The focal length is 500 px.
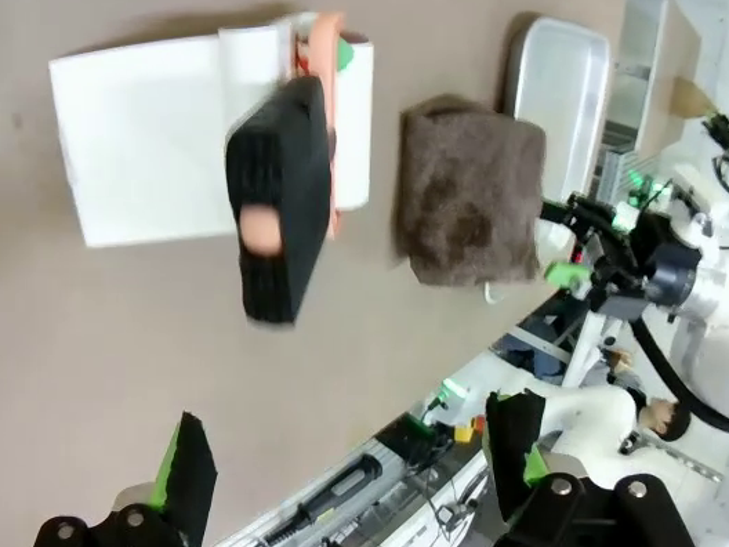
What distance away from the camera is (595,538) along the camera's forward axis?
9.5cm

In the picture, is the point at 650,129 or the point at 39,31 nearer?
the point at 39,31

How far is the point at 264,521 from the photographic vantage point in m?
0.75

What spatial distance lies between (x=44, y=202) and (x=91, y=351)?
98 millimetres

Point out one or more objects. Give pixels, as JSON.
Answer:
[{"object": "roller", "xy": [289, 185]}]

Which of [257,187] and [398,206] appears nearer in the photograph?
[257,187]

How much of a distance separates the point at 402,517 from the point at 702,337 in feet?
2.67

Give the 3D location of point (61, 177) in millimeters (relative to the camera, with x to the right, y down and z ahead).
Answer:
(-152, -50, 216)

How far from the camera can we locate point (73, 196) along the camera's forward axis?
0.740 ft

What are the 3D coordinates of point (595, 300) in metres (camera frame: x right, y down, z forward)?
(0.212, 0.023, 0.422)

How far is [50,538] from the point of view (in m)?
0.09

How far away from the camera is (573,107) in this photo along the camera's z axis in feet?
2.20

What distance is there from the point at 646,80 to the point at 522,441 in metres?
1.91

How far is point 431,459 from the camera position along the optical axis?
1.11m

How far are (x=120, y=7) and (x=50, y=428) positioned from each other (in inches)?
9.77

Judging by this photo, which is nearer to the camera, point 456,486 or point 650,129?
point 456,486

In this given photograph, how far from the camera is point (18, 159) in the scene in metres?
0.20

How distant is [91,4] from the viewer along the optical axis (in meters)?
0.19
